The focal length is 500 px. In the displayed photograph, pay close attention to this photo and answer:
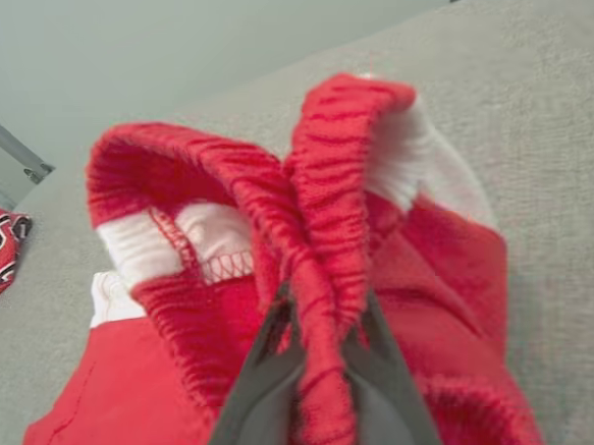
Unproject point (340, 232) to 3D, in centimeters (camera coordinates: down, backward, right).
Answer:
(0.2, -9.4, 0.8)

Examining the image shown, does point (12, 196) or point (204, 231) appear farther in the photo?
point (12, 196)

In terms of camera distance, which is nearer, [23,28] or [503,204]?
[503,204]

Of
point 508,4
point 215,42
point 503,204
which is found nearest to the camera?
point 503,204

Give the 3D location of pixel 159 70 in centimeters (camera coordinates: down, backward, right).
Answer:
(-25.5, -86.3, -23.1)

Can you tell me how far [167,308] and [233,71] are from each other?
0.750 m

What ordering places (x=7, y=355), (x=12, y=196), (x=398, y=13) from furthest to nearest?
(x=12, y=196), (x=398, y=13), (x=7, y=355)

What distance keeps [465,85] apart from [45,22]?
81.8 cm

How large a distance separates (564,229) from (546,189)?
0.81 inches

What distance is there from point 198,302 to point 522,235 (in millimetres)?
121

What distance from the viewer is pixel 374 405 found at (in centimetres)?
6.8

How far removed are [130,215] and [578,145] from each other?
0.545 feet

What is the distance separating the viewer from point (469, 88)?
0.254m

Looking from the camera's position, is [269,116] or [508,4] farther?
[269,116]

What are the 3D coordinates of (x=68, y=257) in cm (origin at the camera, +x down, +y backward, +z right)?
(2.7, -39.4, -17.8)

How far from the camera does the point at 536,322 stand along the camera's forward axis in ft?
0.518

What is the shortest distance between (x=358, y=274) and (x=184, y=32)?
0.785m

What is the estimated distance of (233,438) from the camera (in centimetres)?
6.5

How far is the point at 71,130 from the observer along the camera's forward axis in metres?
1.053

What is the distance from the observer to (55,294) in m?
0.364

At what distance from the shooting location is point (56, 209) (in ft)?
1.592

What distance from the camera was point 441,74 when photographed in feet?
0.904

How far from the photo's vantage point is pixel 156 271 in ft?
0.412
